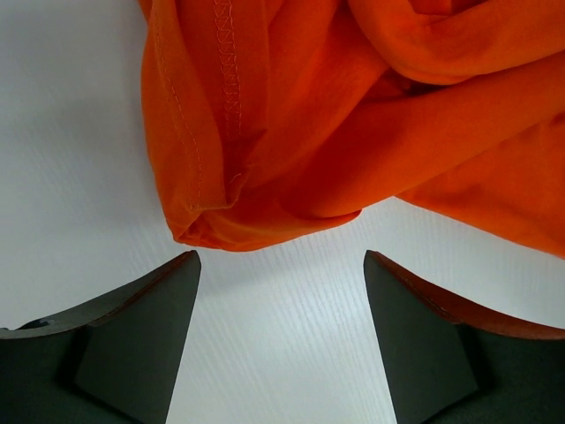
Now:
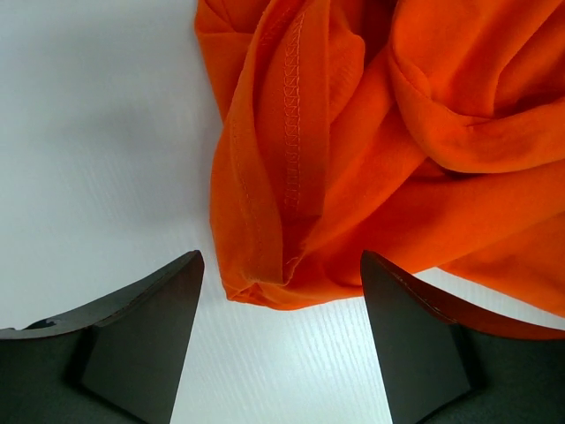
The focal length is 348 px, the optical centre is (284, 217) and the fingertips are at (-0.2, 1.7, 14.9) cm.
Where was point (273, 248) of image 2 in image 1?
[213, 166]
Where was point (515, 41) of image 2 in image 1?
out of view
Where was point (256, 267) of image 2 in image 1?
[197, 192]
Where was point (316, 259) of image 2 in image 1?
[271, 190]
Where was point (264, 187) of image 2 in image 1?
[196, 93]
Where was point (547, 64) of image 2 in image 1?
out of view
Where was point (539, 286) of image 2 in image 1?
[504, 214]
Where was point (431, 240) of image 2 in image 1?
[391, 164]
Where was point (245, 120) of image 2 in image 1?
[166, 8]
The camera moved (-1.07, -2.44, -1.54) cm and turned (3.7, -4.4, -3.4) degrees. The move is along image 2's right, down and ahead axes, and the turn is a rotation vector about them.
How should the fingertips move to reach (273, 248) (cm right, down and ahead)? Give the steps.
Same point in image 1: (213, 166)
Lens distortion: small
With the camera's turn undone = (213, 166) rotated by (-3.7, 4.4, 3.4) degrees = (243, 186)
Parallax in y = 186 - 248 = -62 px
Pixels from centre = 186 - 217 = -31 px
Depth = (focal length * move down - pixels from centre * move ahead) / parallax = (348 * (-2.44) - (-31) * (-1.54)) / (-62) = (-849.12 - 47.74) / (-62) = -896.86 / (-62) = 14.5 cm
Right of the camera = (x - centre x) * depth / focal length = (273 - 284) * 14.5 / 348 = -0.5 cm
Down from the camera = (y - centre y) * depth / focal length = (248 - 217) * 14.5 / 348 = 1.3 cm
Offset = (right, down, depth) - fingertips = (-0.5, 1.3, 14.5) - (-0.2, 1.7, 14.9) = (-0.3, -0.4, -0.4) cm
Is that point where the fingertips would close? yes
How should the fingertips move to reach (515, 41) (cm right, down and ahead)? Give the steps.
Same point in image 1: out of view, so can't triangulate
Depth by eye ~ 13.6 cm
Right of the camera ~ 9.2 cm
Down from the camera ~ -7.0 cm
Offset = (right, down, depth) - fingertips = (9.2, -7.0, 13.6) - (-0.2, 1.7, 14.9) = (9.4, -8.7, -1.3) cm
Is that point where the fingertips would close? no
